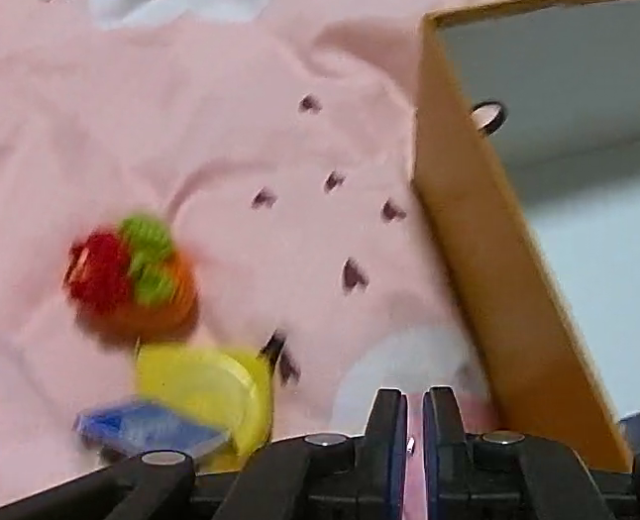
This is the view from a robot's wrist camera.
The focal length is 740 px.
Of the point at (503, 251) and the point at (538, 210), the shallower in depth is the point at (503, 251).
The point at (505, 83) lies at roughly 0.313 metres from the camera.
The segment joining the point at (538, 210) and the point at (206, 256) has a length of 0.163 metres.
The range from the camera to the point at (440, 96) is 0.275 metres.
Of the point at (119, 268) and the point at (227, 130), the one sitting further away is the point at (227, 130).
Relative to the camera, the point at (206, 256) sits at a depth of 0.325 metres.
The distance from the point at (505, 83) to the point at (119, 268) is 0.182 metres.
